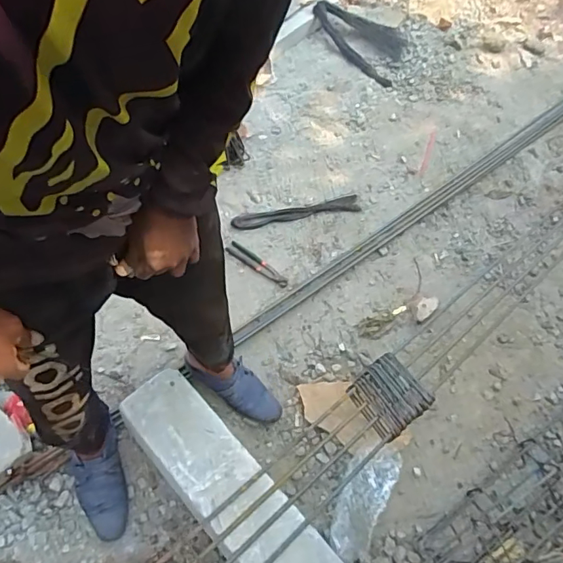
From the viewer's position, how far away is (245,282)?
4.823 feet

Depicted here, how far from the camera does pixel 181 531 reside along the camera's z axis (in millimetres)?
1111

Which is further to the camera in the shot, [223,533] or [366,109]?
[366,109]

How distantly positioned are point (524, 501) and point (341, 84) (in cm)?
157.4

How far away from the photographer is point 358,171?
1.776 meters

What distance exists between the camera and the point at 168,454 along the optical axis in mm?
1004

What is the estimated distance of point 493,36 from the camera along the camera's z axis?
2.348 metres

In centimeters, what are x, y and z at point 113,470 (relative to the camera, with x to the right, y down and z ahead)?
(-37.5, 42.1, 108.3)

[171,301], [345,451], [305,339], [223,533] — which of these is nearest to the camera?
[171,301]

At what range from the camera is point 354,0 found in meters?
2.324

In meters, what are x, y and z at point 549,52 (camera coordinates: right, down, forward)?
(1.250, -1.071, 2.306)

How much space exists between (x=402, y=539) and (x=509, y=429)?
44.5 cm

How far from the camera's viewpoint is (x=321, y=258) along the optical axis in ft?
5.154

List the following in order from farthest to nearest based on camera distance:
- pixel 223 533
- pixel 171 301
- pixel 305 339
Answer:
pixel 305 339 → pixel 223 533 → pixel 171 301

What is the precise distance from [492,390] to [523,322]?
0.938ft

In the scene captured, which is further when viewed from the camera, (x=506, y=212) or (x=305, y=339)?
(x=506, y=212)

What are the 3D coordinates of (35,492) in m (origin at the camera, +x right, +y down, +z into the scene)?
(-0.558, 0.477, 1.091)

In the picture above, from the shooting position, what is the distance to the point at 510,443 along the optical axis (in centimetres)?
137.3

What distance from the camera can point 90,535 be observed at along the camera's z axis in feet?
3.509

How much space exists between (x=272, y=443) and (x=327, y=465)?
0.484 ft

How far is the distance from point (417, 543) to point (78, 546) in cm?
77.5

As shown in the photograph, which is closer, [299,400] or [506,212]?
[299,400]

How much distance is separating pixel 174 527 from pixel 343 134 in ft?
4.685
